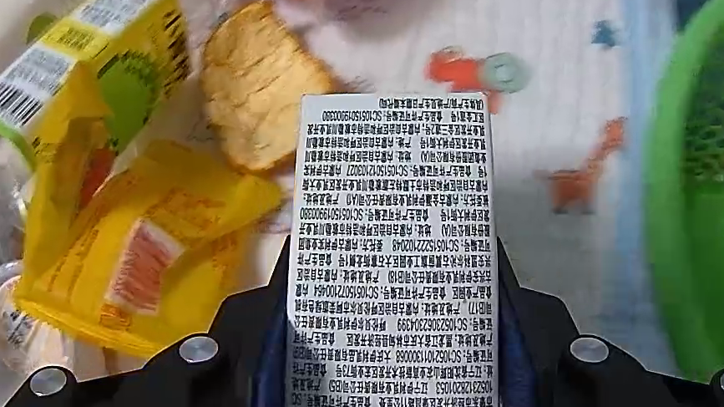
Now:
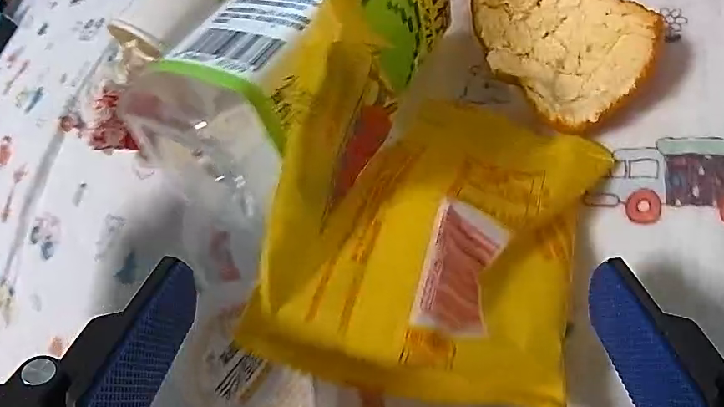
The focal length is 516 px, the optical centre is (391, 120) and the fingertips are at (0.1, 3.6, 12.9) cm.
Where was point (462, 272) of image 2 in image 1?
[147, 270]
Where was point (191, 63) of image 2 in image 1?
out of view
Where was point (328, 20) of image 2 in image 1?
[69, 92]
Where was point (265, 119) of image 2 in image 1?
[28, 158]
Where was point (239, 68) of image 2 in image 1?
[13, 120]
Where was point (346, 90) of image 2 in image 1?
[85, 138]
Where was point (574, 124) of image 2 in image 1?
[254, 168]
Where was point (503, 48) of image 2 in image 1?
[221, 99]
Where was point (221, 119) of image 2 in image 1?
out of view
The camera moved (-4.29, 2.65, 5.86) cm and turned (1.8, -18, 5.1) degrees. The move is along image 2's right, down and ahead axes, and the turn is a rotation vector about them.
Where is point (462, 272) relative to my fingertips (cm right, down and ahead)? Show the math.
Match in image 1: (147, 270)
Lens distortion: too large to triangulate
Depth by eye ≈ 11.2 cm
Right of the camera = (x - centre x) * depth / focal length = (462 - 391) * 11.2 / 516 = 1.5 cm
Down from the camera = (y - centre y) * depth / focal length = (272 - 120) * 11.2 / 516 = 3.3 cm
From the fingertips = (right, down, depth) - fingertips = (1.5, 3.3, 11.2) - (0.1, 3.6, 12.9) = (1.4, -0.3, -1.7) cm
Between the fingers? yes
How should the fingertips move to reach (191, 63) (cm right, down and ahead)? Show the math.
Match in image 1: out of view, so can't triangulate
Depth by eye ≈ 11.9 cm
Right of the camera ≈ -4.9 cm
Down from the camera ≈ -1.4 cm
From the fingertips = (right, down, depth) - fingertips = (-4.9, -1.4, 11.9) - (0.1, 3.6, 12.9) = (-5.0, -5.0, -1.0) cm
Between the fingers? no
